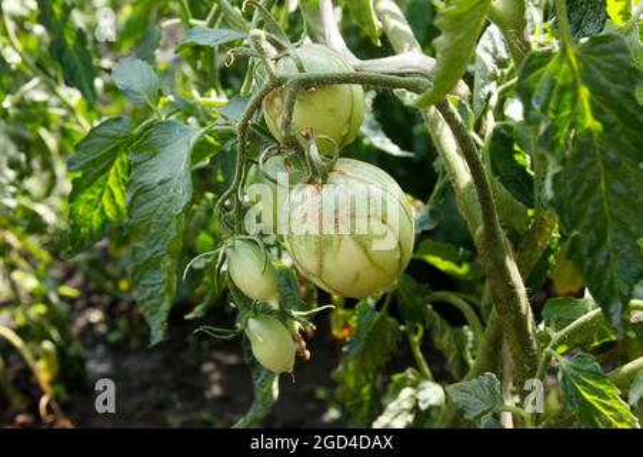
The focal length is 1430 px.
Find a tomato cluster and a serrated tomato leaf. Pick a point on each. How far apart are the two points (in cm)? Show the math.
Tomato cluster: pixel (317, 210), depth ≈ 59.0 cm
Serrated tomato leaf: pixel (159, 217), depth ≈ 65.9 cm
Offset in the image plane ≈ 7.3 cm
Depth offset = 65.9 - 59.0 = 6.9 cm
Straight-line distance = √(offset in the image plane² + depth offset²) = √(7.3² + 6.9²) = 10.0 cm
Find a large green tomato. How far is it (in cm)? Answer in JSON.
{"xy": [350, 230], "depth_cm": 59.1}
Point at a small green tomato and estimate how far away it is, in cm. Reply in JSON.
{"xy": [252, 272], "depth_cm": 61.3}
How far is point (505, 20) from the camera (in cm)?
63.3
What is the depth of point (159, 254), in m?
0.662
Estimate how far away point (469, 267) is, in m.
0.873
